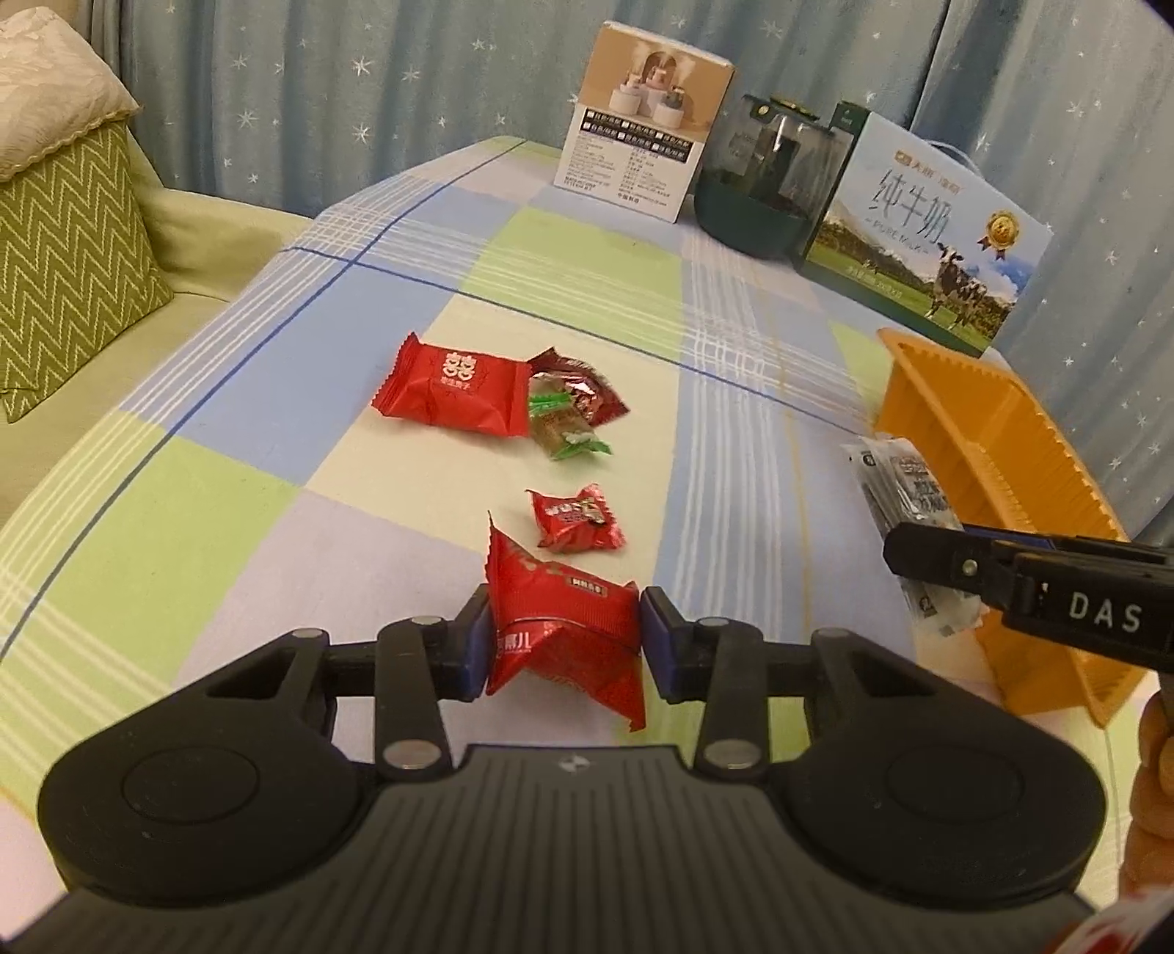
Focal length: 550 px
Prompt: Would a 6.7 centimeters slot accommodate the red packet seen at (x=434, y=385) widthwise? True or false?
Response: True.

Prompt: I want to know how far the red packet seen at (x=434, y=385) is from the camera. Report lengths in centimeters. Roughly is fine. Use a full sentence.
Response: Relative to the camera, the red packet seen at (x=434, y=385) sits at a depth of 23 centimeters.

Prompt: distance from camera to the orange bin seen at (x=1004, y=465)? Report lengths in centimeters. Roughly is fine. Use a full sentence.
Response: The estimated depth of the orange bin seen at (x=1004, y=465) from the camera is 36 centimeters.

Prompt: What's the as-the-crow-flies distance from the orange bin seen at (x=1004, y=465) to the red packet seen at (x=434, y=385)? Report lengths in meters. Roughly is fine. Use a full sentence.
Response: distance from the orange bin seen at (x=1004, y=465) to the red packet seen at (x=434, y=385) is roughly 0.45 meters

